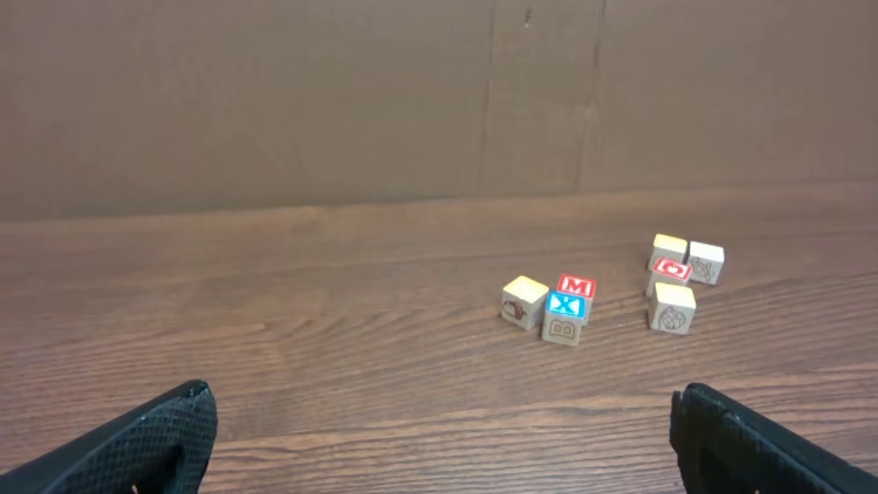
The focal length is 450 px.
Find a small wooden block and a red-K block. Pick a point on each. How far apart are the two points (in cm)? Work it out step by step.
Small wooden block: pixel (672, 303), depth: about 37.0 cm
Red-K block: pixel (574, 286), depth: about 39.1 cm
Gap in the image plane: about 7.8 cm
Depth gap = 39.1 - 37.0 = 2.1 cm
Distance = sqrt(gap in the image plane^2 + depth gap^2) = sqrt(7.8^2 + 2.1^2) = 8.1 cm
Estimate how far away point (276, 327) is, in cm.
38.4
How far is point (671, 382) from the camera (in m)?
0.33
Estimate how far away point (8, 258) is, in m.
0.48
